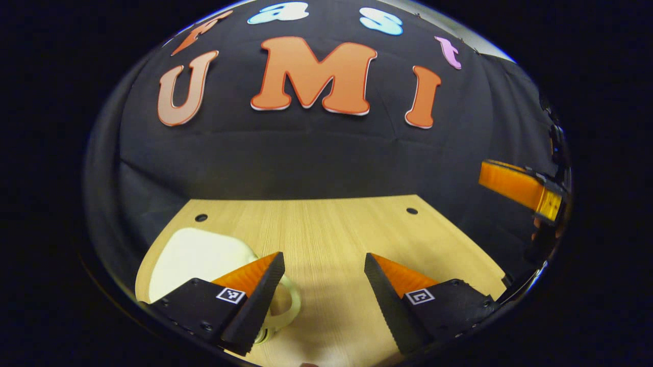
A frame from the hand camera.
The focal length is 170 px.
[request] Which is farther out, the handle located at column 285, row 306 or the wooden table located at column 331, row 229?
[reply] It would be the wooden table.
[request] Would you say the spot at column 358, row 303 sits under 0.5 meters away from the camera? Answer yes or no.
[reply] yes
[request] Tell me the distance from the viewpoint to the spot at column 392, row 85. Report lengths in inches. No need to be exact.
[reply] It's 17 inches away.
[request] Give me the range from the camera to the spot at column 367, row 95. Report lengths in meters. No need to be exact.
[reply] It's roughly 0.45 meters from the lens.
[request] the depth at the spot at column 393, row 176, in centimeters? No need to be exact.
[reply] Somewhere near 66 centimeters.
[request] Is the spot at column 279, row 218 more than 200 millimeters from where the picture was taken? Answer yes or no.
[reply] yes
